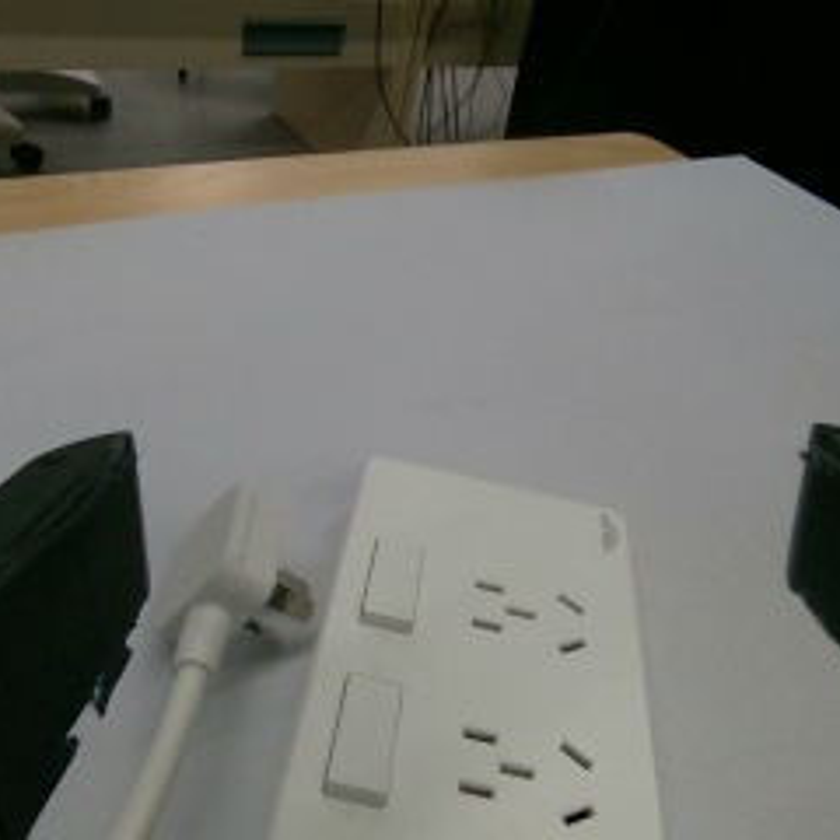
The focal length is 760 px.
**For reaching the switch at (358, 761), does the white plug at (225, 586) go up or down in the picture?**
down

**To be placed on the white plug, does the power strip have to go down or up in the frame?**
up

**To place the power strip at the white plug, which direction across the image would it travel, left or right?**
left

